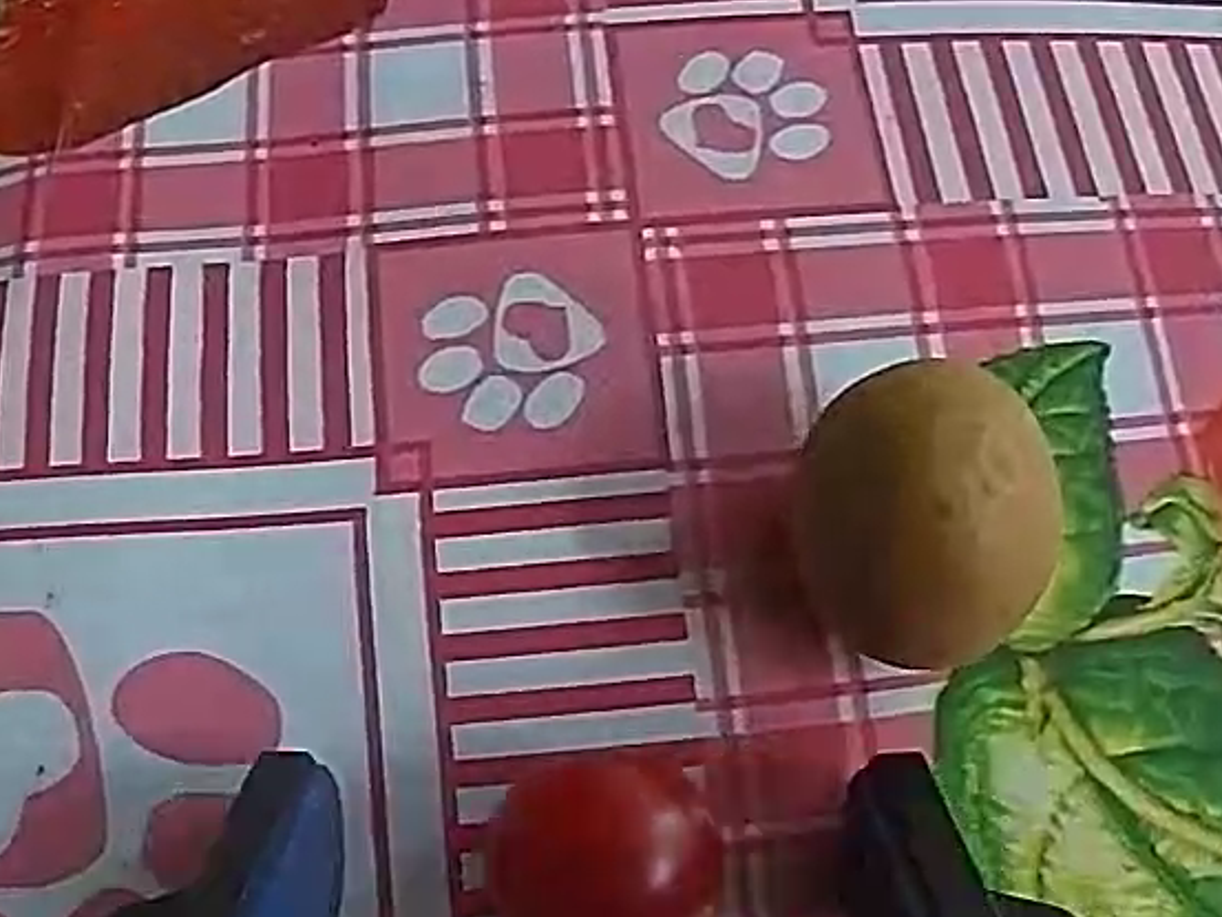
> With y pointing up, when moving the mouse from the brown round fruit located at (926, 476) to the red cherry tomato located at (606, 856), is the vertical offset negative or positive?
Negative
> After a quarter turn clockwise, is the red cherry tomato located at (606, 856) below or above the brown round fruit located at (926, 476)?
Above
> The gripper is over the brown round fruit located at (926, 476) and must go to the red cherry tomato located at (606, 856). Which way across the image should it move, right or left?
Left
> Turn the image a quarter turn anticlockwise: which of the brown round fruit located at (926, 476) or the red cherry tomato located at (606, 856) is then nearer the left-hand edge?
The brown round fruit
